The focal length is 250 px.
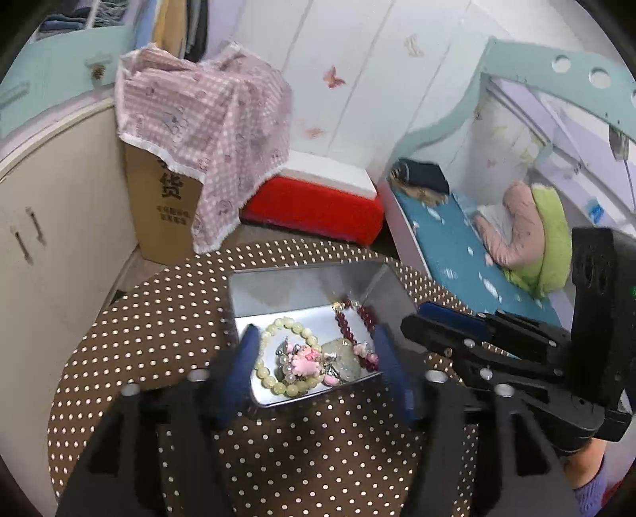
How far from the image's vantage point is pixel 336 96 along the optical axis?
1.143 m

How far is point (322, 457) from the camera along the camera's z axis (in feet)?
0.488

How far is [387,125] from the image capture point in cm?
125.6

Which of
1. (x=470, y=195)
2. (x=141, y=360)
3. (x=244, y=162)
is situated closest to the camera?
(x=141, y=360)

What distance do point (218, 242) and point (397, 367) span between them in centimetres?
75.3

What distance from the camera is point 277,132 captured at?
1.026 m

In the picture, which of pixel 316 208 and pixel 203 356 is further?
pixel 316 208

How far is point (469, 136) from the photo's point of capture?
4.043 ft

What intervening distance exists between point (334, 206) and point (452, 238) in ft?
2.101

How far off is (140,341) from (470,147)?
1.845m

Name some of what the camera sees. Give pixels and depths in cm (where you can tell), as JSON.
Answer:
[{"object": "dark red bead bracelet", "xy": [346, 322]}, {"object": "pale green bead bracelet", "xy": [274, 350]}, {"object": "silver metal tin", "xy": [286, 286], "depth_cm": 19.7}, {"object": "blue bed", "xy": [457, 255], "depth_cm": 102.6}, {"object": "pale jade stone", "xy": [344, 360], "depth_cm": 20.7}, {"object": "brown polka-dot round table", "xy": [326, 446], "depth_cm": 15.7}]

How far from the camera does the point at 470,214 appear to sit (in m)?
1.387

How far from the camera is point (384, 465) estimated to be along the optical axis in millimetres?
152

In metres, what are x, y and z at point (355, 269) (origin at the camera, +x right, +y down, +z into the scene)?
(0.032, 0.003, 0.214)

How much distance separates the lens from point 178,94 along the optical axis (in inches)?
19.43

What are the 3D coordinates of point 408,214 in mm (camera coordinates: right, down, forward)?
(442, -260, 1154)

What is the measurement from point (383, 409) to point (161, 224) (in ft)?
3.359

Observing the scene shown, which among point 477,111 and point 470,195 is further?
point 470,195
